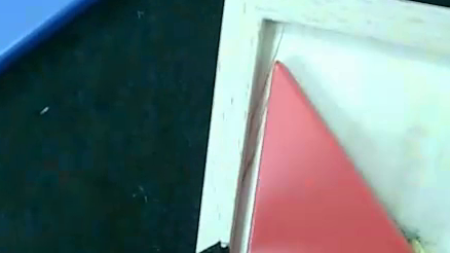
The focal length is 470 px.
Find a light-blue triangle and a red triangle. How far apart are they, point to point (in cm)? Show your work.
Light-blue triangle: pixel (15, 0), depth ~ 12.8 cm
Red triangle: pixel (328, 252), depth ~ 13.9 cm
Offset across the image ~ 11.2 cm
Depth offset = 13.9 - 12.8 = 1.1 cm
Total distance = sqrt(offset across the image**2 + depth offset**2) = sqrt(11.2**2 + 1.1**2) = 11.3 cm
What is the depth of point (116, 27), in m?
0.133
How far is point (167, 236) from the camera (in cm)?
15.5
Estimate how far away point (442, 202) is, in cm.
13.8
